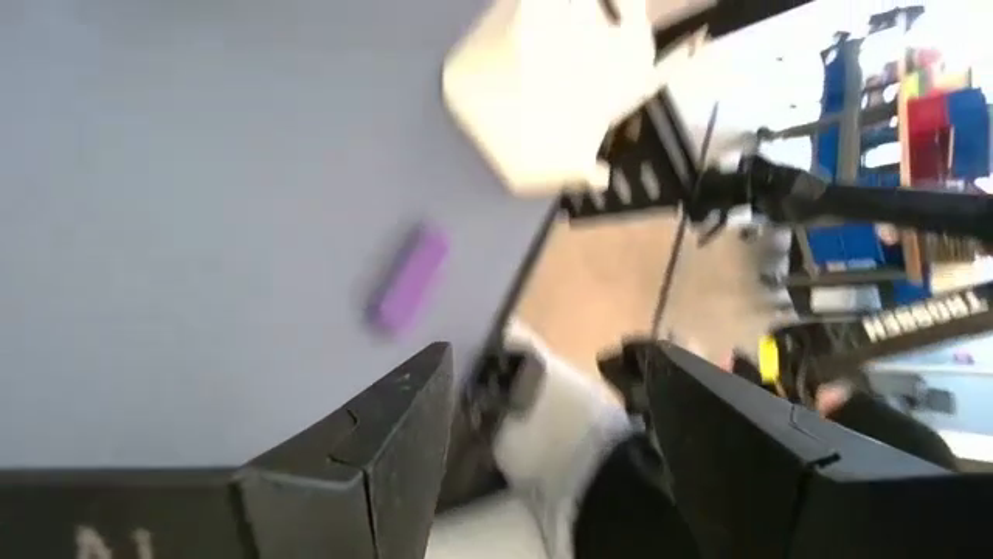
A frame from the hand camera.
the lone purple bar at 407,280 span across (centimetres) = 2.5
